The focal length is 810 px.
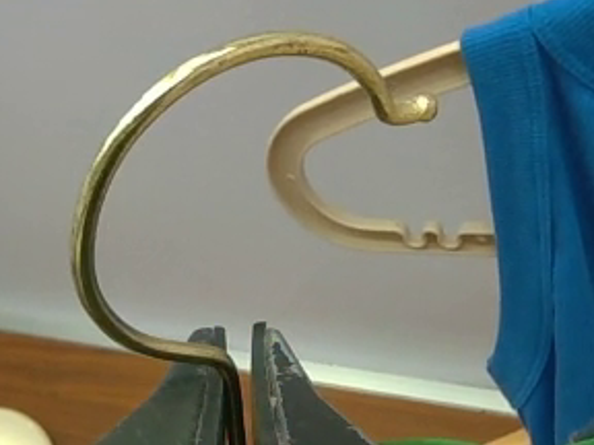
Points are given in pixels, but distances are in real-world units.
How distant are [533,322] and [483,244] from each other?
39mm

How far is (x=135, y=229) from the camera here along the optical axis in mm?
773

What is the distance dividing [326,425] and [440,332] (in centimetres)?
64.6

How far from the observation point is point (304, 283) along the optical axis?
0.743 meters

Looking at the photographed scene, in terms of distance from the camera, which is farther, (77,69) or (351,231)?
(77,69)

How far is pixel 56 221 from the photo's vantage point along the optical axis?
31.75 inches

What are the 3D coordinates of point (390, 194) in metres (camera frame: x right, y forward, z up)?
(0.072, 0.642, 0.021)

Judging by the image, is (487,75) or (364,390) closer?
(487,75)

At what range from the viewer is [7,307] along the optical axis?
949 mm

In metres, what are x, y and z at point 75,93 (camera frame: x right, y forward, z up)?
(-0.189, 0.682, 0.109)

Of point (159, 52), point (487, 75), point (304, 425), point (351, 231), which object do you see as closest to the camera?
point (304, 425)

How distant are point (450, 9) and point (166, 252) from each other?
37.9cm

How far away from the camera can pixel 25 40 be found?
658 mm

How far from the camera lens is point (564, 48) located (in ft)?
0.883

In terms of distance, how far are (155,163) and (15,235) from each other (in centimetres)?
23.6

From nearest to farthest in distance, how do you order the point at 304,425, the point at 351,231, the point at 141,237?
the point at 304,425 < the point at 351,231 < the point at 141,237

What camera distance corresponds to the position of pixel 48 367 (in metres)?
0.853

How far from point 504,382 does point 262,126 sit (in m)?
0.320

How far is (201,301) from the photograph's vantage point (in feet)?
2.669

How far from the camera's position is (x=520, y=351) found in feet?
1.182

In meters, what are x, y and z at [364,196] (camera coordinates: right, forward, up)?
(0.052, 0.653, 0.020)

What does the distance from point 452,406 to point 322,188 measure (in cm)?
23.2

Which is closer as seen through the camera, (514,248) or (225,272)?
(514,248)
